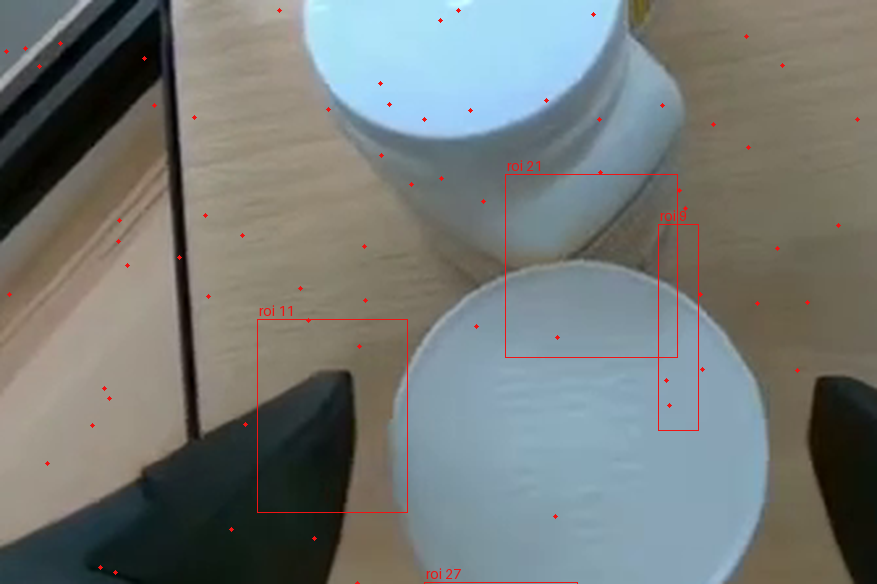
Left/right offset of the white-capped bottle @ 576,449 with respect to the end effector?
0.4 centimetres to the left
